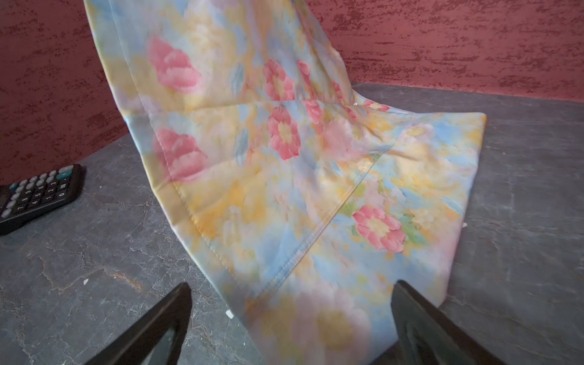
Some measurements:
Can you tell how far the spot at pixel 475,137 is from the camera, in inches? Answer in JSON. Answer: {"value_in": 10.5}
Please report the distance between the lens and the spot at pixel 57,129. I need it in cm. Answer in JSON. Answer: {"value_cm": 45.9}
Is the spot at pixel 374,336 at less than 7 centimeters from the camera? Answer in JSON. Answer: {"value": false}
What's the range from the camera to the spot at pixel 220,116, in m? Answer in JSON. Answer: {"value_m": 0.165}
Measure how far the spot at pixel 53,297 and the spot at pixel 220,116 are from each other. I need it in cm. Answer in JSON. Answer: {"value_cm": 28.5}
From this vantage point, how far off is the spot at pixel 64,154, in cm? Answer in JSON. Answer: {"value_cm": 48.0}
